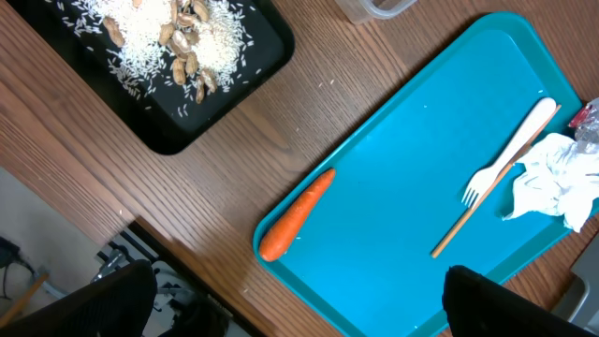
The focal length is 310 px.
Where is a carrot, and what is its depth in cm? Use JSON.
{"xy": [277, 240], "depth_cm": 36.0}
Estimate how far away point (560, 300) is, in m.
0.448
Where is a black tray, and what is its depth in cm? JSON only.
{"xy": [165, 129], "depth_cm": 34.2}
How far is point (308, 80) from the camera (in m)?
0.339
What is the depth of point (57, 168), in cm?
34.5
